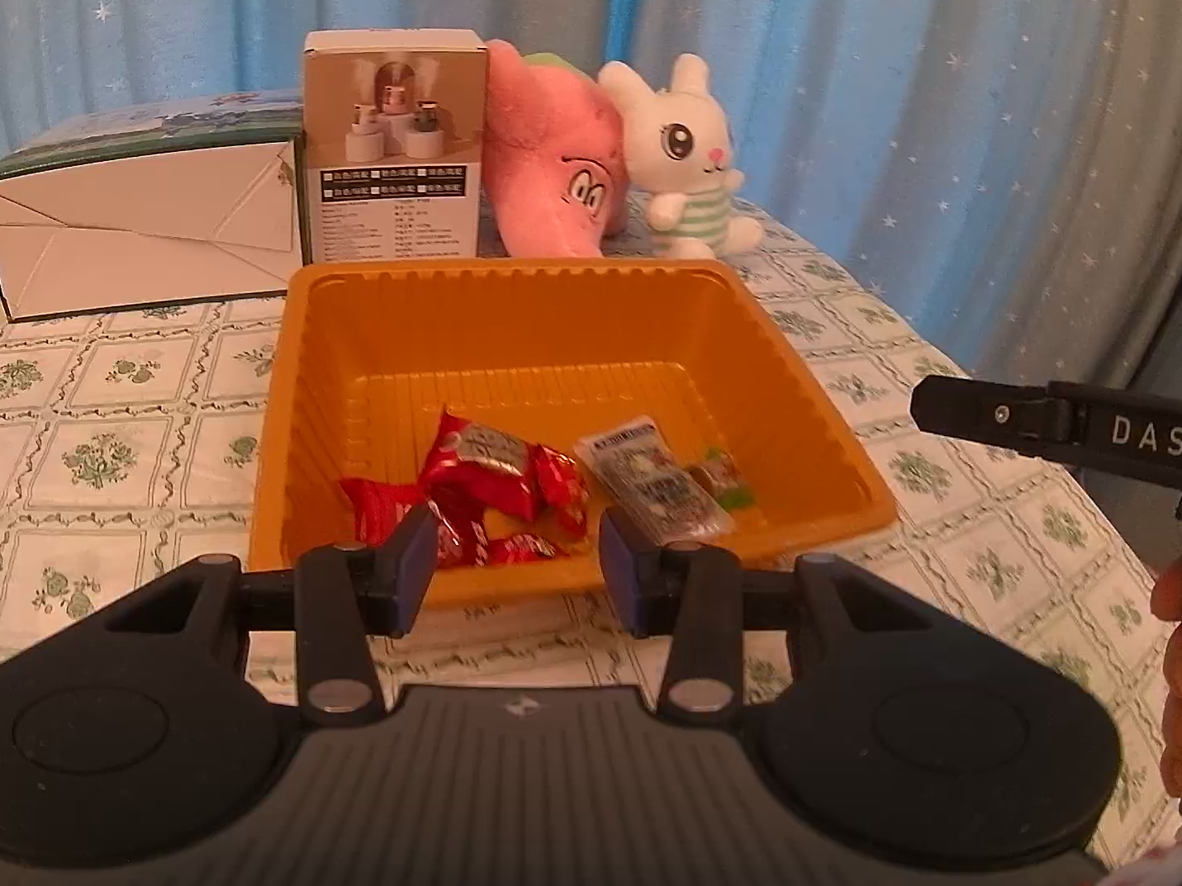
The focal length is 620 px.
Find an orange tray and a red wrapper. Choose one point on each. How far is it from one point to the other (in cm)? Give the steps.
Orange tray: pixel (553, 352), depth: about 39.0 cm
Red wrapper: pixel (484, 464), depth: about 28.6 cm
Gap across the image: about 6.7 cm
Depth gap = 39.0 - 28.6 = 10.4 cm
Distance = sqrt(gap across the image^2 + depth gap^2) = sqrt(6.7^2 + 10.4^2) = 12.4 cm
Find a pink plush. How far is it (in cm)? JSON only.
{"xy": [553, 154], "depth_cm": 47.9}
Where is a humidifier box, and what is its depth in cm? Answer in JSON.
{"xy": [392, 102], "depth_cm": 40.8}
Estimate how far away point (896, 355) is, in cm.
45.8
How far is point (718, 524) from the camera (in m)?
0.284
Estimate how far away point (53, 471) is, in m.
0.279
